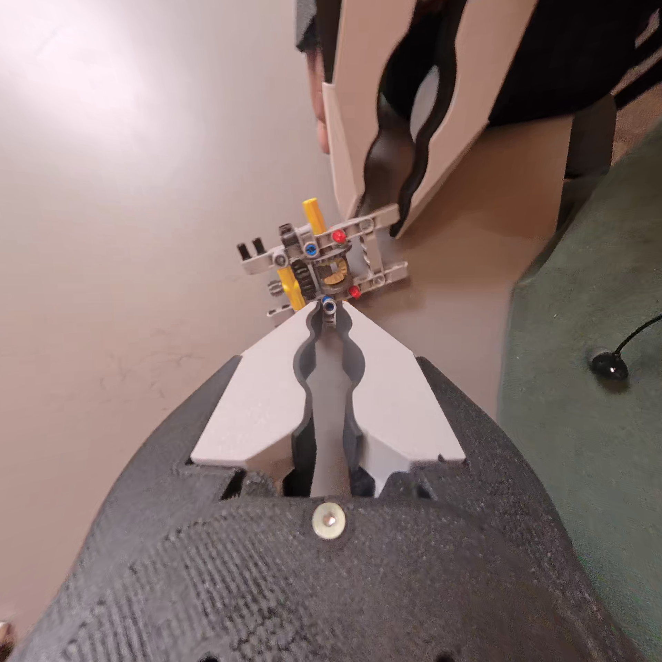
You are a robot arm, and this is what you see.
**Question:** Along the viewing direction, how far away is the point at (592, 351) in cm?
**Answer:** 15 cm

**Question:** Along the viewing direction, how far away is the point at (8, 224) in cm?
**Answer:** 15 cm

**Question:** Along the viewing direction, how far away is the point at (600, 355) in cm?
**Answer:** 15 cm

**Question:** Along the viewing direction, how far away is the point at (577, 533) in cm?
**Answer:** 14 cm

